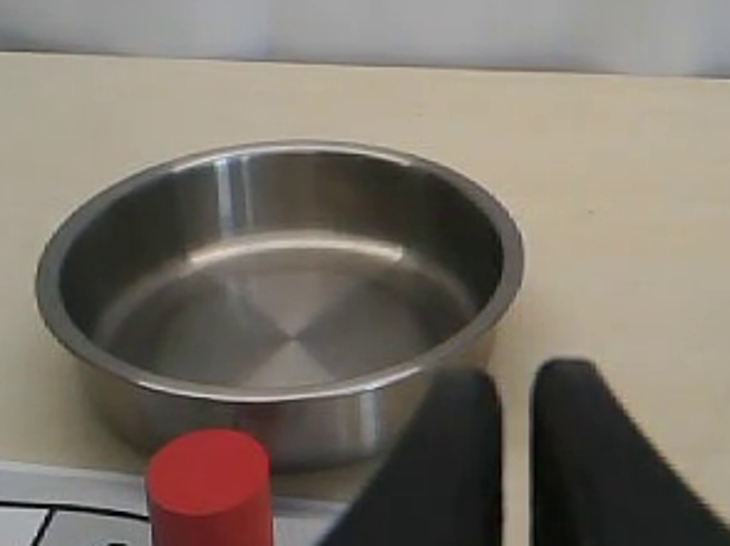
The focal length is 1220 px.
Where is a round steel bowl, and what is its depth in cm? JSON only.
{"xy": [274, 291], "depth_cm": 51.0}
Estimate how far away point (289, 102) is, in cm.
67.3
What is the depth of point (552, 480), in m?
0.095
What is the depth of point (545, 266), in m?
0.535
